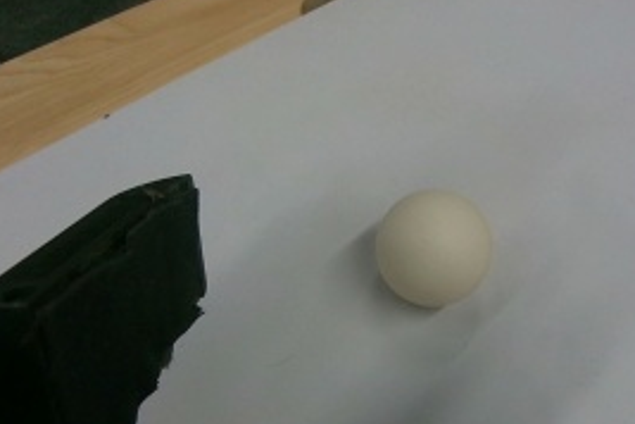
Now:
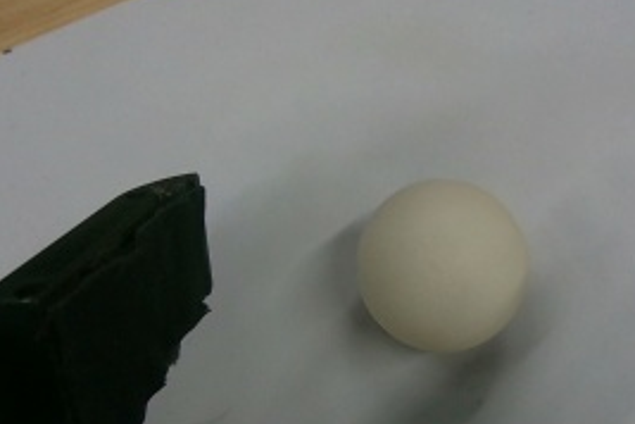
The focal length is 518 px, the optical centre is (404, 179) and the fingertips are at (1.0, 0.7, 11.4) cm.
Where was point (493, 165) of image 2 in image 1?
[473, 184]
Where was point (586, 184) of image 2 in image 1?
[548, 196]
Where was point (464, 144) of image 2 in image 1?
[451, 168]
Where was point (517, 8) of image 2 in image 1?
[495, 63]
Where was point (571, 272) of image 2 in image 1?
[533, 261]
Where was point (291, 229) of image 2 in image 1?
[323, 234]
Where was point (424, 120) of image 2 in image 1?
[420, 151]
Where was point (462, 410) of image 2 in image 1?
[453, 349]
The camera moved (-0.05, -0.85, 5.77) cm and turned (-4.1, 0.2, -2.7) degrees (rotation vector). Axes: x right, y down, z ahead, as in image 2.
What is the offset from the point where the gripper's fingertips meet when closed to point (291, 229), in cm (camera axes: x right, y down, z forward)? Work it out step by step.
Same point in image 1: (323, 234)
Lens distortion: small
Corrected for the turn = (323, 234) rotated by (4.1, -0.2, 2.7) degrees = (320, 193)
Disparity in y = 193 − 229 = -36 px
Pixels from centre = 193 − 179 = 14 px
Depth = (focal length × move down − pixels from centre × move ahead) / disparity = (518 × (-0.85) − 14 × 5.77) / (-36) = (-440.3 − 80.78) / (-36) = -521.08 / (-36) = 14.5 cm
Right of the camera = (x − centre x) × depth / focal length = (291 − 404) × 14.5 / 518 = -3.2 cm
Down from the camera = (y − centre y) × depth / focal length = (229 − 179) × 14.5 / 518 = 1.4 cm
Offset = (right, down, depth) − fingertips = (-3.2, 1.4, 14.5) − (1.0, 0.7, 11.4) = (-4.2, 0.7, 3.1) cm
Between the fingers? no
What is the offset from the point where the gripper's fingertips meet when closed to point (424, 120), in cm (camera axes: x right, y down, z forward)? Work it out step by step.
Same point in image 1: (420, 151)
Lens distortion: small
Corrected for the turn = (420, 151) rotated by (4.1, -0.2, 2.7) degrees = (420, 114)
Disparity in y = 114 − 120 = -6 px, too small to triangulate
Depth by eye ≈ 17.1 cm
Right of the camera = (x − centre x) × depth / focal length = (424 − 404) × 17.1 / 518 = 0.7 cm
Down from the camera = (y − centre y) × depth / focal length = (120 − 179) × 17.1 / 518 = -1.9 cm
Offset = (right, down, depth) − fingertips = (0.7, -1.9, 17.1) − (1.0, 0.7, 11.4) = (-0.3, -2.6, 5.7) cm
Between the fingers? no
